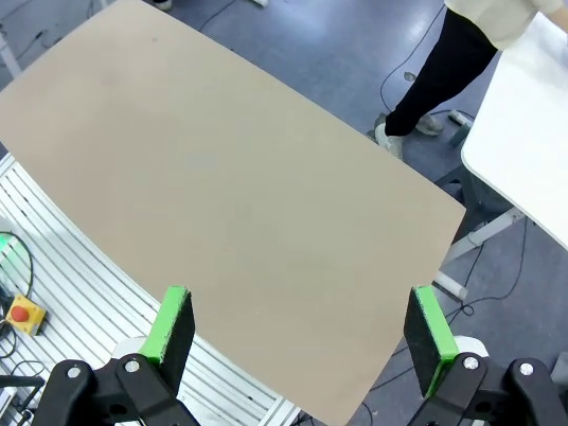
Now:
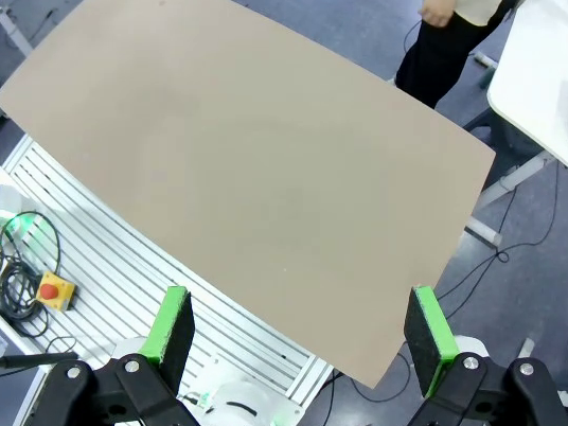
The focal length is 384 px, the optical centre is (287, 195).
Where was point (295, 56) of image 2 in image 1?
[279, 106]
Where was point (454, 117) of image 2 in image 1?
[425, 173]
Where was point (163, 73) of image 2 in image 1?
[150, 110]
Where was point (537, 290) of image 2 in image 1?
[501, 343]
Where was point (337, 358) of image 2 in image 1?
[307, 400]
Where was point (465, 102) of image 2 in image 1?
[437, 159]
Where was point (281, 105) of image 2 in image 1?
[262, 152]
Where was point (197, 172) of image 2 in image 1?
[177, 211]
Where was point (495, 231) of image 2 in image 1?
[461, 285]
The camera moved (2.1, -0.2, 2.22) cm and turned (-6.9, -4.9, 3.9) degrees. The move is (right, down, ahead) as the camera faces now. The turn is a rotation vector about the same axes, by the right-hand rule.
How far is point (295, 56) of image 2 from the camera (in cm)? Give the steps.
Match in image 1: (279, 106)
Lens distortion: too large to triangulate
Depth by eye ≈ 87.7 cm
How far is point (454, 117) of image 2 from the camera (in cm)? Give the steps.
Match in image 1: (425, 173)
Lens distortion: too large to triangulate
Depth by eye ≈ 188.1 cm
